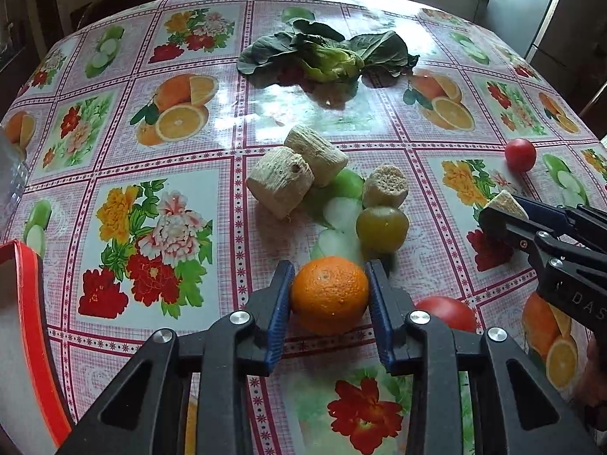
I'm curious how wide the green fruit at <380, 226> is.
Options: 5.9 cm | 2.7 cm | 13.0 cm | 28.5 cm
2.7 cm
Compute the norm of the vector from the green fruit at <380, 226> to the orange at <328, 298>.
Options: 20.7 cm | 10.0 cm | 4.8 cm
4.8 cm
Where along the depth axis is the green fruit at <380, 226>, counting from the camera?
Options: 12.9 cm | 78.1 cm | 42.9 cm | 23.6 cm
12.9 cm
